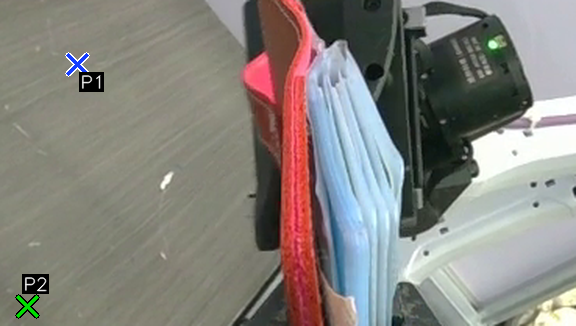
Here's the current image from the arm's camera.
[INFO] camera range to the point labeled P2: 55.0 centimetres.
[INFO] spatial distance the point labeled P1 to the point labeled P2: 27.7 centimetres.
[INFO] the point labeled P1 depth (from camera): 72.5 centimetres.
